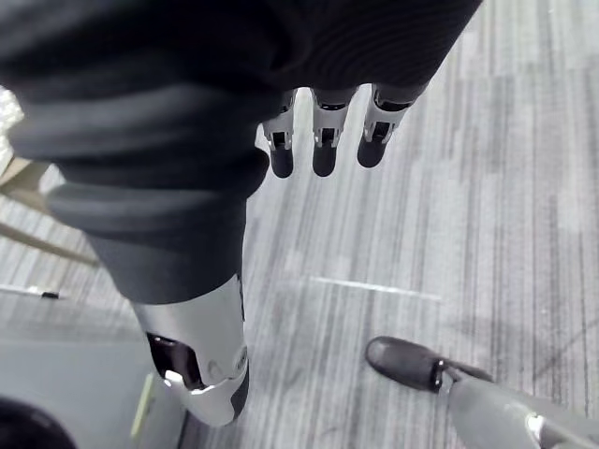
the point at (123, 293) depth (from camera): 0.06 m
the point at (123, 293) / the point at (529, 51) distance: 0.89 m
far object the point at (547, 323) vs the point at (529, 51): The point at (529, 51)
the point at (136, 386) camera distance: 0.48 m
distance camera to the point at (405, 151): 0.64 m
